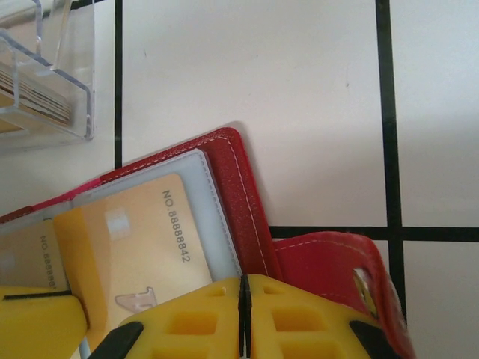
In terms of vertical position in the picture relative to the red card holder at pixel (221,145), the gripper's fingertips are further down.
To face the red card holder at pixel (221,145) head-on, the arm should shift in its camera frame up.
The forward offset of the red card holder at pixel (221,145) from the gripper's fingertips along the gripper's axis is 3 cm.
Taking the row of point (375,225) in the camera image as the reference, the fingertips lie below it.
